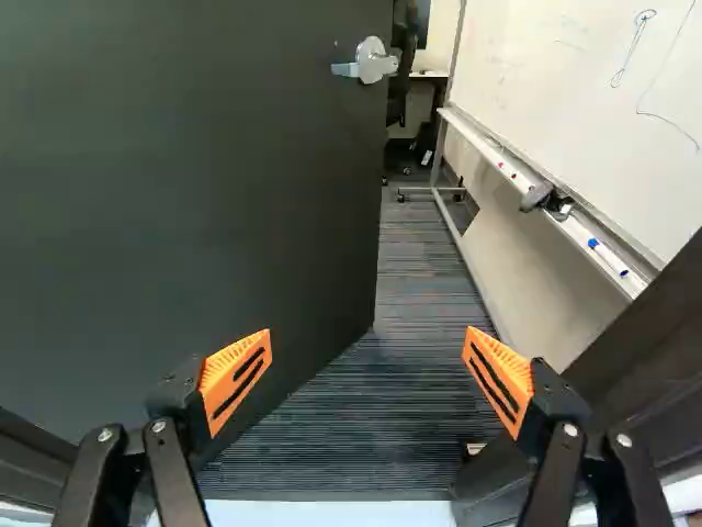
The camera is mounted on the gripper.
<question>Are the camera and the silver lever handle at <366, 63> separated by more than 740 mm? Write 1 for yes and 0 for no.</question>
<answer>0</answer>
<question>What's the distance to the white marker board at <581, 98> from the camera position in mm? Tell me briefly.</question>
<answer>Estimated at 669 mm.</answer>
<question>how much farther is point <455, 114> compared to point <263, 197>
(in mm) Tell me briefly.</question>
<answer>942 mm.</answer>
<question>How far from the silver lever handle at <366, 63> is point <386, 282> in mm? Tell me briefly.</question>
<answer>Roughly 1037 mm in a straight line.</answer>
